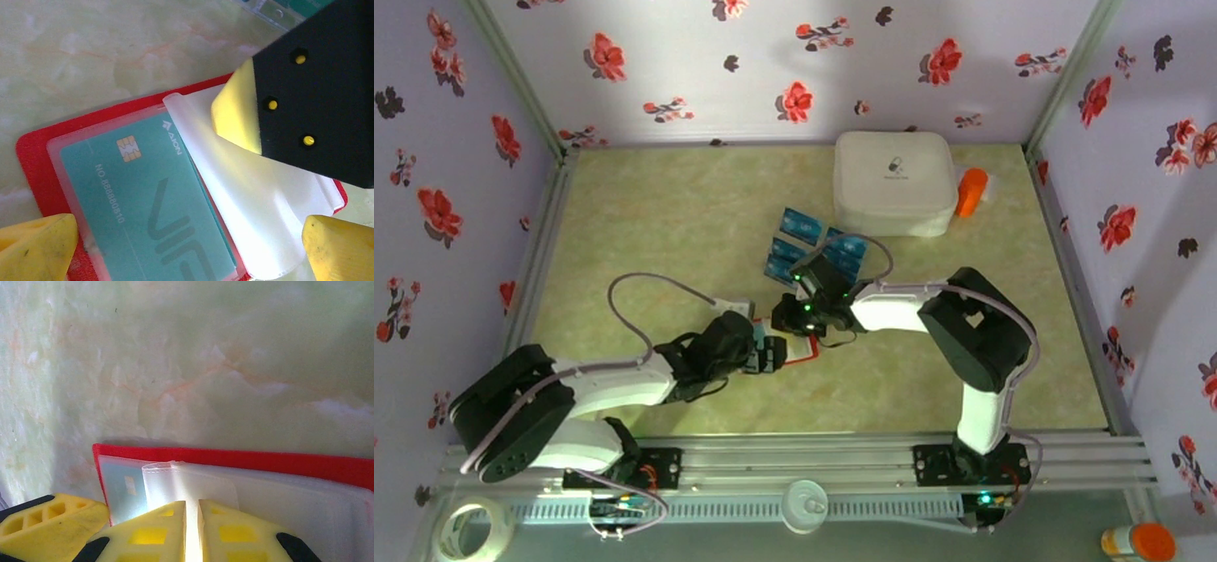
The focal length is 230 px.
Prompt: Is the separation between the holder @ 246,459 and the tool tip below 0.02 m? Return a boolean.
Response: false

